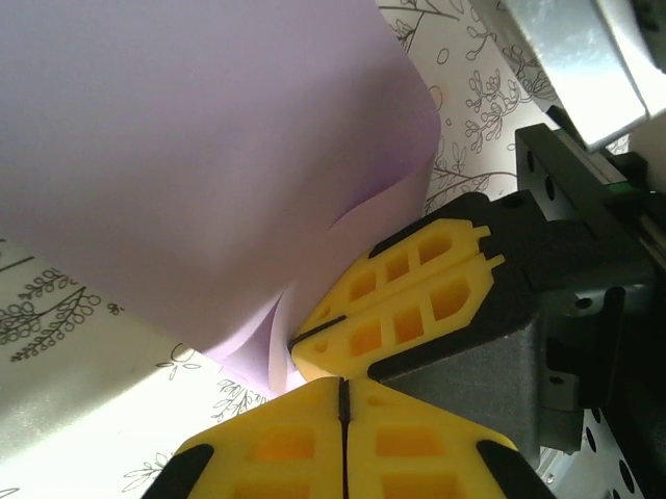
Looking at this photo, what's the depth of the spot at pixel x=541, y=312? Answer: 3.1 inches
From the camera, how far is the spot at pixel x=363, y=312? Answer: 4.3 inches
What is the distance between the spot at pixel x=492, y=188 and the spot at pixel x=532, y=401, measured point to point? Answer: 4.2 inches
